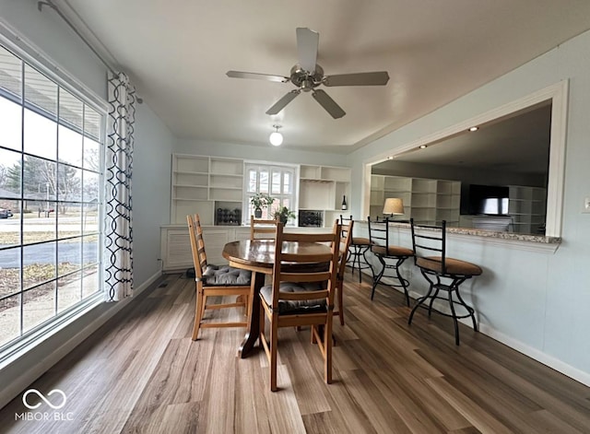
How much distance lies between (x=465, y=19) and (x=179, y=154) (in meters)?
4.25

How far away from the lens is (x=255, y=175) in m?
4.99

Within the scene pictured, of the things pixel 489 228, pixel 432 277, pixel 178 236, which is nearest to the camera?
pixel 432 277

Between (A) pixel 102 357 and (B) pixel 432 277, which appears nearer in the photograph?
(A) pixel 102 357

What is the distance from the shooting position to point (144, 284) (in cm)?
317

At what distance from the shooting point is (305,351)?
192cm

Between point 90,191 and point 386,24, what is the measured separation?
2.75m

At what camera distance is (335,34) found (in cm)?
174

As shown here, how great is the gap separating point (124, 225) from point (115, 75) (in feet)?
4.63

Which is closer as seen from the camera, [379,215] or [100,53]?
[100,53]

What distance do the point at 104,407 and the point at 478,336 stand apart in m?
2.92

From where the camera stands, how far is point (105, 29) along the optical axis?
1754 millimetres

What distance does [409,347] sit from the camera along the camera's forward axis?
200 cm

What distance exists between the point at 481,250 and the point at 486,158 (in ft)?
12.6

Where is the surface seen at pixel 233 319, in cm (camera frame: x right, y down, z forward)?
(-62, 103, 242)

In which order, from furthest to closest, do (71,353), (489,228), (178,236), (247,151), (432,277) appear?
(489,228) > (247,151) > (178,236) > (432,277) > (71,353)

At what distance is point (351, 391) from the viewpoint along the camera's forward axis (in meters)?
1.51

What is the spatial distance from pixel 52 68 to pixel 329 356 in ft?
8.76

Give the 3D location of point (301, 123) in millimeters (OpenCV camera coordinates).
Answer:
(103, -1382, 3551)

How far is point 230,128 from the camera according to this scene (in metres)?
3.85

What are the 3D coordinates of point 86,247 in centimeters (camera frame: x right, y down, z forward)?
(-185, 27, 212)

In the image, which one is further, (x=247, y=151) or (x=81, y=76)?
(x=247, y=151)

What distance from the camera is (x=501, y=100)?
2.20 m
